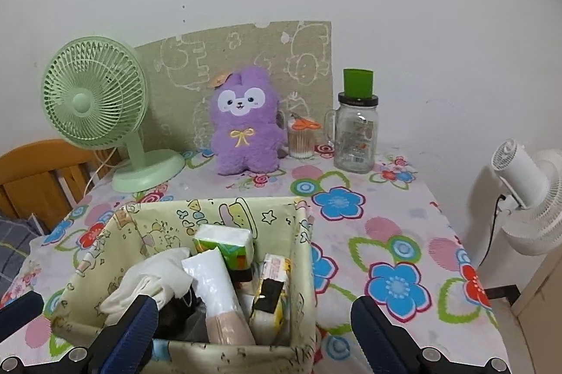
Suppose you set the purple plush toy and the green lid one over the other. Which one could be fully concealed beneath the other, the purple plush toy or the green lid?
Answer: The green lid
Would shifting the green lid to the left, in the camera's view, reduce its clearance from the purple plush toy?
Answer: Yes
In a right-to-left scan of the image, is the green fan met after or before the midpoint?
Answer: After
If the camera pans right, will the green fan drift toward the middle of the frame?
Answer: No
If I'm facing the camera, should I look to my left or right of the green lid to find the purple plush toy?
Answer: Right
